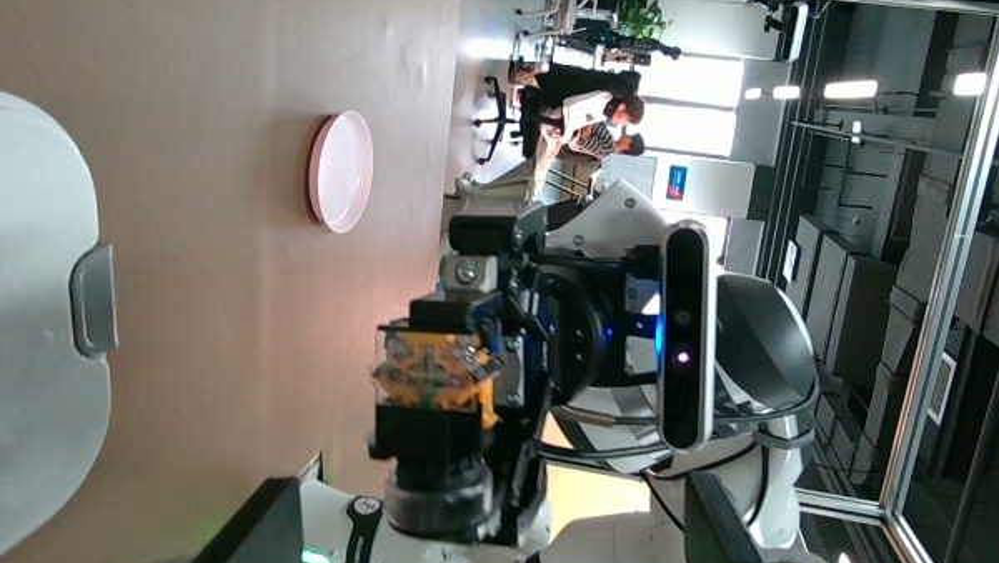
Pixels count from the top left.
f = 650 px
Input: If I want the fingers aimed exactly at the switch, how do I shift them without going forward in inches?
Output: Left: 1.1 inches, up: 0.0 inches.
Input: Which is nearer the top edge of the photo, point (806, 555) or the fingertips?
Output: The fingertips.
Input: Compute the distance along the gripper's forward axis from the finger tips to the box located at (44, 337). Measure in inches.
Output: 6.6 inches.
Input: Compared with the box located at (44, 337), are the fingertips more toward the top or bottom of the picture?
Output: Bottom.
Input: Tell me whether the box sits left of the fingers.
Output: Yes.
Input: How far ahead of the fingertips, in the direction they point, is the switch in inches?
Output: 2.8 inches.
